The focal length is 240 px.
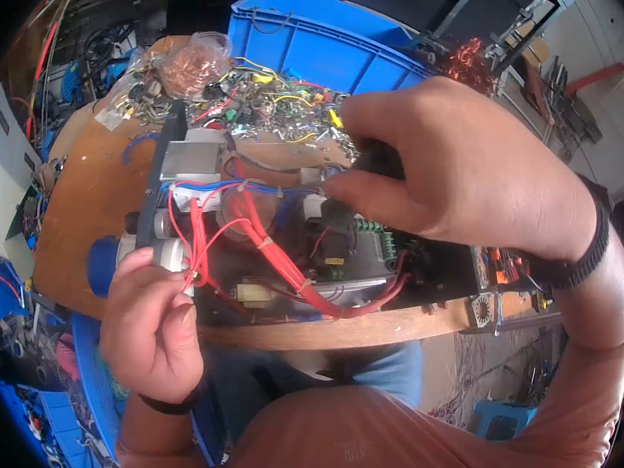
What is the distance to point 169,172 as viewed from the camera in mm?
182

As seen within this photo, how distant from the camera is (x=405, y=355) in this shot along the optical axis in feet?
1.830

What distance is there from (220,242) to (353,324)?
0.241 metres

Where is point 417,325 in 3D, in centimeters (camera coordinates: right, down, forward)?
(19.6, 17.5, 40.2)

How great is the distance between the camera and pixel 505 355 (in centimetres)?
130.8

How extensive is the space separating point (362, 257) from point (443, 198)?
198 millimetres

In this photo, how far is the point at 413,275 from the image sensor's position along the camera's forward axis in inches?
12.07

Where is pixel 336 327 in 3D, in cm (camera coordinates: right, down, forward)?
(3.8, 14.6, 35.8)

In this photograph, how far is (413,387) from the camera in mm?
483

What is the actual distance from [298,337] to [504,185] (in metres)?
0.338

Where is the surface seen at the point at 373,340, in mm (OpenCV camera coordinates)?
(101, 180, 367)

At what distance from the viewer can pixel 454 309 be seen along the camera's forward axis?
0.445 m

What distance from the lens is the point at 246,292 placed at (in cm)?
28.1

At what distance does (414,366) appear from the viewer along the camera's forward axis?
53.6 cm

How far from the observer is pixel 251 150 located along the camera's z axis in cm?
42.2
